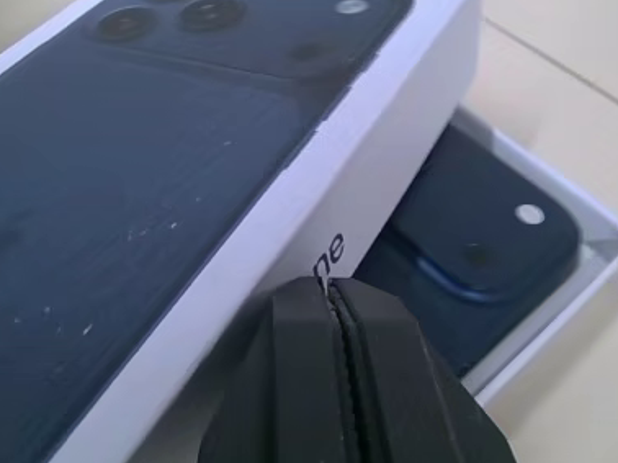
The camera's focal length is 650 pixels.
If you measured from the camera, would the spot at (x=219, y=321) or the spot at (x=298, y=139) be closer?
Answer:
Closer: the spot at (x=219, y=321)
What's the range from the camera to the spot at (x=98, y=283)?
Answer:
Around 92 millimeters.
The spot at (x=249, y=269) vs the spot at (x=293, y=100): is the first one farther from the camera? Yes or no?
Answer:
no
At what distance from the camera does the spot at (x=177, y=249) appear?
Answer:
That's 94 millimeters.
Find the distance between the spot at (x=249, y=269) and the spot at (x=298, y=139).
Answer:
Close to 29 millimeters.
Need depth of the spot at (x=228, y=90) from the camera.
Answer:
I'd estimate 122 millimeters.
